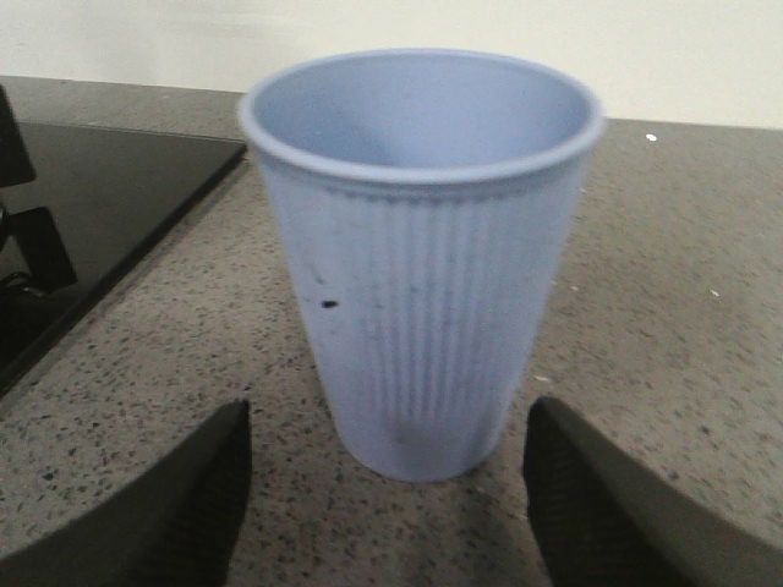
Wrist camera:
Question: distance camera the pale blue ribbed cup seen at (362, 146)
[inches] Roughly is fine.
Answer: 7 in.

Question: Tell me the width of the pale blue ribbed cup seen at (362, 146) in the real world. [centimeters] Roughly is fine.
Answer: 7 cm.

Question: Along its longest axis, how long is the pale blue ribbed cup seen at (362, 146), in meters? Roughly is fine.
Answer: 0.11 m.

